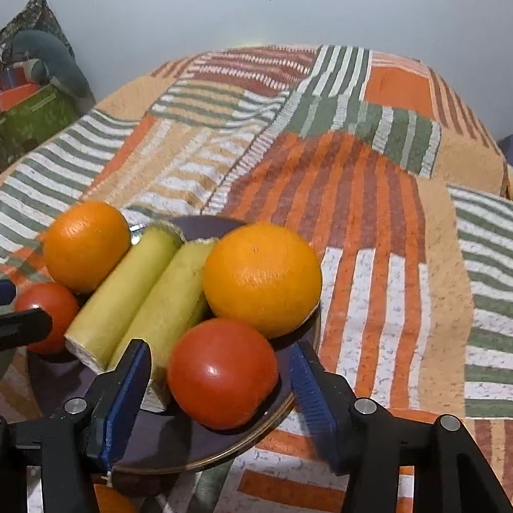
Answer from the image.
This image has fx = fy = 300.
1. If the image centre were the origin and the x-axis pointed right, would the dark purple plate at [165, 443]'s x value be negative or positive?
negative
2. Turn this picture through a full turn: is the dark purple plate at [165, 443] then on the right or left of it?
left
